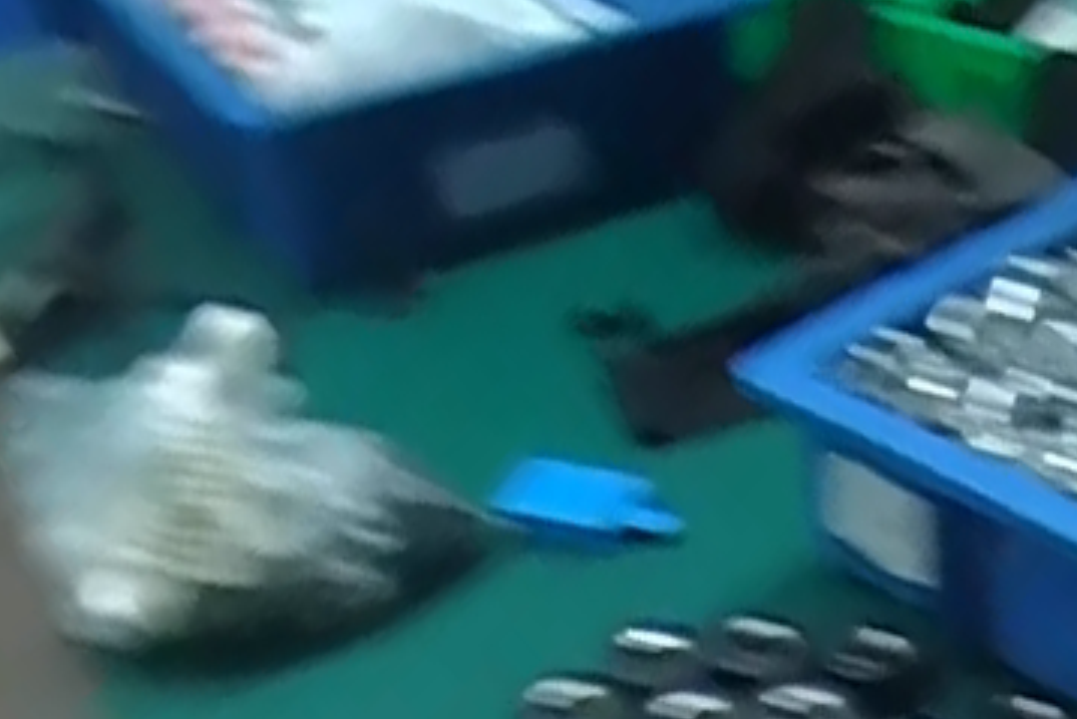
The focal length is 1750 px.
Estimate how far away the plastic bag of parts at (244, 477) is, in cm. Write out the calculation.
Endpoints: (17, 514), (483, 517)
Physical size ≈ 18.0 cm
Size in the image = √((483 − 17)² + (517 − 514)²) = 466 px
Distance = focal length × physical size ÷ size in the image = 1750 × 18.0 ÷ 466 = 67.6 cm
